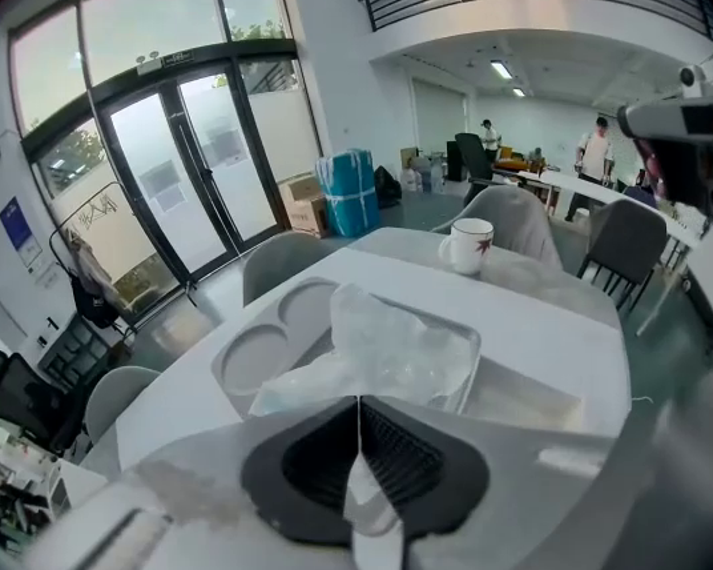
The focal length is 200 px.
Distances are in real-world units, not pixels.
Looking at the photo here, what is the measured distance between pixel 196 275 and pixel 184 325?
80.4 centimetres

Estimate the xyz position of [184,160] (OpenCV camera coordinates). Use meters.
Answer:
(-1.773, -1.321, 1.504)

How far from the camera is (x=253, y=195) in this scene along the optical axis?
218.8cm

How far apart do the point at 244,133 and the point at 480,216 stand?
2538mm

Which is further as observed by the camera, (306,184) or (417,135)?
(417,135)

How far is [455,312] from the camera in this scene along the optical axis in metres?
0.287

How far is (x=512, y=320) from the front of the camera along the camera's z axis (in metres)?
0.254

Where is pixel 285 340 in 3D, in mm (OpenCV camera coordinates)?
(-77, 59, 204)

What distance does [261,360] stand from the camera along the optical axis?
0.628 ft

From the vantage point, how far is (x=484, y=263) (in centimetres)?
37.5

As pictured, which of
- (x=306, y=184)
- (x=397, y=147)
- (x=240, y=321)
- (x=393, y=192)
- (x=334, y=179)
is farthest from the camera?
(x=397, y=147)

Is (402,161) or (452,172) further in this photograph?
(452,172)

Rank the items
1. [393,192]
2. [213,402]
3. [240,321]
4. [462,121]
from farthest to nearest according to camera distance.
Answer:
[462,121] > [393,192] > [240,321] > [213,402]

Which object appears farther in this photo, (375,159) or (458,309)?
(375,159)

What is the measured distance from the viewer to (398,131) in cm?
290.9

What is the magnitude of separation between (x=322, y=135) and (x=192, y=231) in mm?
2000

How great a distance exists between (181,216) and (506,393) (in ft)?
8.886

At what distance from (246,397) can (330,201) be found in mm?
2078

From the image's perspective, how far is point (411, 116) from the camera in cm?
296.0

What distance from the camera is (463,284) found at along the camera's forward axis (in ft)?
1.100

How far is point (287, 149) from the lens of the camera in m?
2.213

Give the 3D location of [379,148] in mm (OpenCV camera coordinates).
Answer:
(372, -2157, 2826)

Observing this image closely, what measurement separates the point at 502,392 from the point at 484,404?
0.026 metres
